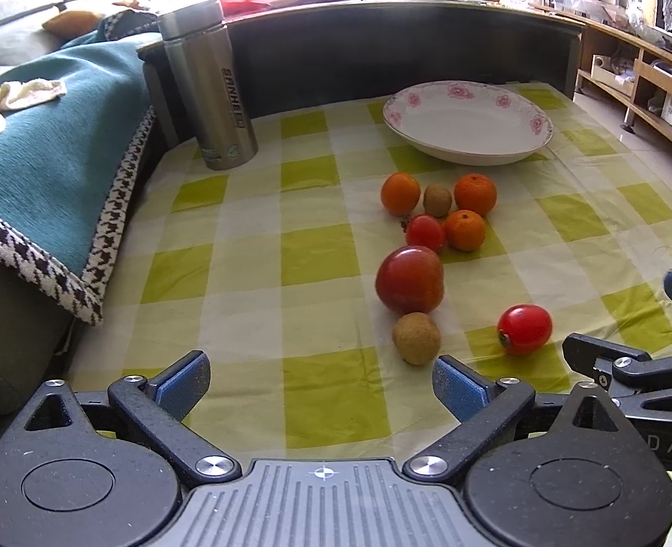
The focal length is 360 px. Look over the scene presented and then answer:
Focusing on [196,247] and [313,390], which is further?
[196,247]

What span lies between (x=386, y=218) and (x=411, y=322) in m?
0.118

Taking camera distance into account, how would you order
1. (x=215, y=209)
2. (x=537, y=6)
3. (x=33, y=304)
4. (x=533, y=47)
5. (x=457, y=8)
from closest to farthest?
(x=33, y=304), (x=215, y=209), (x=457, y=8), (x=533, y=47), (x=537, y=6)

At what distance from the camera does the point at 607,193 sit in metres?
0.279

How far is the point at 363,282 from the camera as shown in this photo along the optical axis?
0.248 meters

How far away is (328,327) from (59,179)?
240 millimetres

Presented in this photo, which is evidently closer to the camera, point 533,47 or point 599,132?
point 599,132

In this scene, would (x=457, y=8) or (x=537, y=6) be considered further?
(x=537, y=6)

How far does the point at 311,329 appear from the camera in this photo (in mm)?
225

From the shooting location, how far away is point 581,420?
7.5 centimetres

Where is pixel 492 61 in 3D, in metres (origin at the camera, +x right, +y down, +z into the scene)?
(0.226, -0.301, 0.420)

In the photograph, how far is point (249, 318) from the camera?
235 millimetres

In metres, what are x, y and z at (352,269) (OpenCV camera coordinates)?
(0.012, -0.003, 0.256)

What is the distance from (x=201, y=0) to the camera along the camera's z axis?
0.252 meters

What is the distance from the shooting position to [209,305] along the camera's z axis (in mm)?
244

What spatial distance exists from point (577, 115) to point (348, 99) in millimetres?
320

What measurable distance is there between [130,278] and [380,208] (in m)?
0.218

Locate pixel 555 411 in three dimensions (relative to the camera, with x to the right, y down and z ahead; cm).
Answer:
(6.0, 3.7, 8.0)

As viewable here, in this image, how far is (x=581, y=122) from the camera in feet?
1.200

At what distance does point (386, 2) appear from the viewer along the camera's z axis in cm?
34.5

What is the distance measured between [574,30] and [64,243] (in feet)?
2.230

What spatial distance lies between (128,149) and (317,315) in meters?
0.295

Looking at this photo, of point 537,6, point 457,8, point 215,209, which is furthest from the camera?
point 537,6
